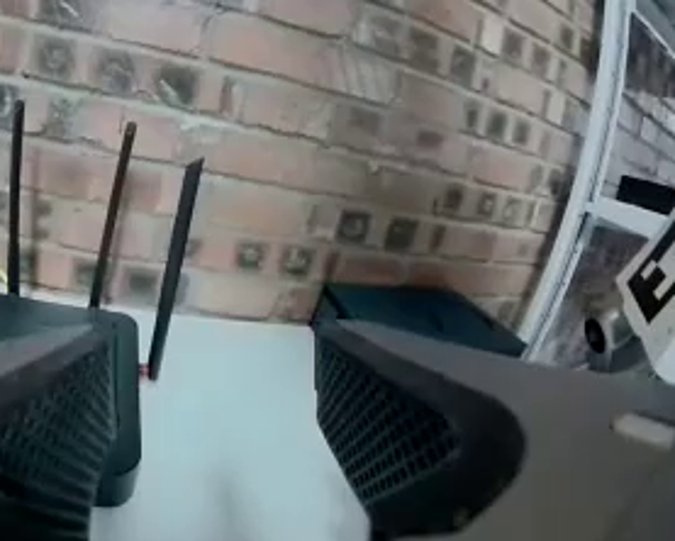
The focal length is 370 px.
### Estimate the camera's range to point column 142, row 3. (in meters)
0.260

### In the actual world, point column 142, row 3 is how far from point column 503, row 205? (in meters)
0.589

### Depth of point column 354, row 137 from the viewer? (in meters)
0.433

